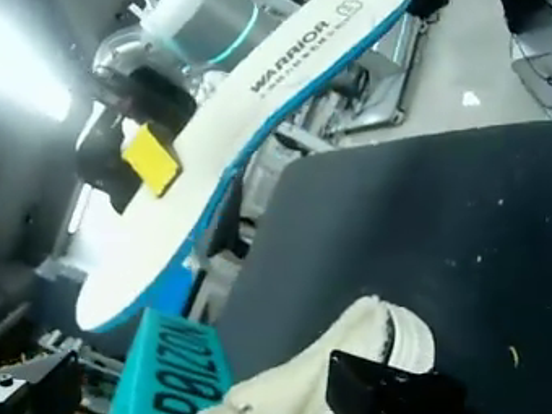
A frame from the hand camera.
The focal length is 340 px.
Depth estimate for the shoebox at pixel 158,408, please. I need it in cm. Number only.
33.8
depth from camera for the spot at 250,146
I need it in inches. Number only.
5.1
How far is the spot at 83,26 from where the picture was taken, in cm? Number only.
320.2
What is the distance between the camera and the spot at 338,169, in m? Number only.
0.489
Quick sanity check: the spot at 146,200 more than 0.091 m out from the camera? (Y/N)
Y.
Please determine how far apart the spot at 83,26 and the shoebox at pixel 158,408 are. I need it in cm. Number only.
427.9
